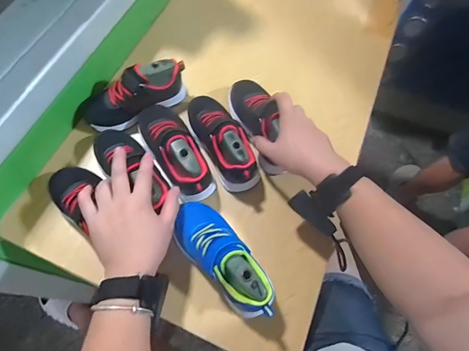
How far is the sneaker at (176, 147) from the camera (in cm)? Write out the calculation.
Opposite edges: (149, 107), (204, 200)
True size across the view: about 17.0 cm
Apparent size = sqrt((204 - 149)^2 + (200 - 107)^2) = 108 px
Focal length: about 330 px
Depth = focal length * true size / apparent size = 330 * 17.0 / 108 = 51.9 cm
